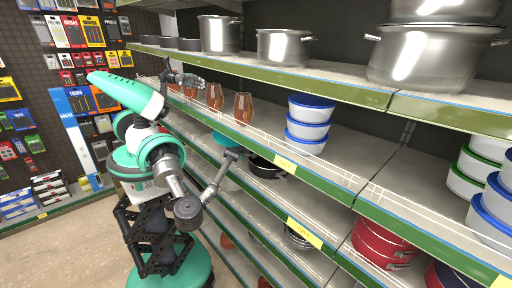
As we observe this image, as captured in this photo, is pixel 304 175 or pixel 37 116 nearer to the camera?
pixel 304 175

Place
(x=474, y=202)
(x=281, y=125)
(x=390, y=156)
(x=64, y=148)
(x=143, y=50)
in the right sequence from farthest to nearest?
1. (x=64, y=148)
2. (x=143, y=50)
3. (x=281, y=125)
4. (x=390, y=156)
5. (x=474, y=202)

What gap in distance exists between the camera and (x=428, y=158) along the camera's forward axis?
0.788 metres

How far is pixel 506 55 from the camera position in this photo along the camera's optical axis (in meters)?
0.611

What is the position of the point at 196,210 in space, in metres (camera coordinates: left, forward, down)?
(0.191, 0.644, 0.213)

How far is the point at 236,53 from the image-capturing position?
3.369ft

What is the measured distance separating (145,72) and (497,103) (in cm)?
278.4

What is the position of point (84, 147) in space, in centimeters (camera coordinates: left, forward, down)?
(171.3, 200.5, 3.5)

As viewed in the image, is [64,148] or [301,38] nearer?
[301,38]

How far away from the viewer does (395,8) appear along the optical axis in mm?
455

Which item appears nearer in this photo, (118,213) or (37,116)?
(118,213)

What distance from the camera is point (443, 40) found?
39.7cm

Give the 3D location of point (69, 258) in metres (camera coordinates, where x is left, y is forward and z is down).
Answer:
(1.549, 1.668, 0.951)

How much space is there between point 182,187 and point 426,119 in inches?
28.93

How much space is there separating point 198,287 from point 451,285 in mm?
1302

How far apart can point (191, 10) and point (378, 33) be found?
1.737m

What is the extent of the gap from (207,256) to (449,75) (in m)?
1.609

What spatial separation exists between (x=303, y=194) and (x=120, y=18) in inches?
92.24

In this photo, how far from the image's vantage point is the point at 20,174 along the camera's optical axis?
197.0 cm

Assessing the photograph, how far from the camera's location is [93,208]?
7.019ft

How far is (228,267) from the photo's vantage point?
1.566 meters

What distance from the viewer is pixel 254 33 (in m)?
1.302

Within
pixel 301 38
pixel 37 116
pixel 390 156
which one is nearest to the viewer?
pixel 301 38
